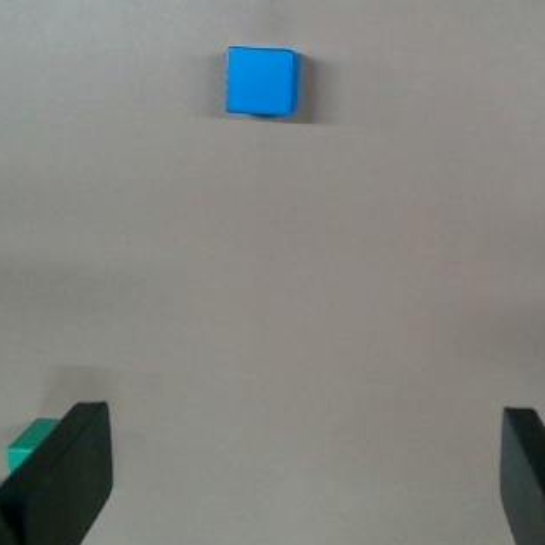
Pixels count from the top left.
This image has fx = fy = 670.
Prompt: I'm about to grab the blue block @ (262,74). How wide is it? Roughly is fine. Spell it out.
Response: Five centimetres

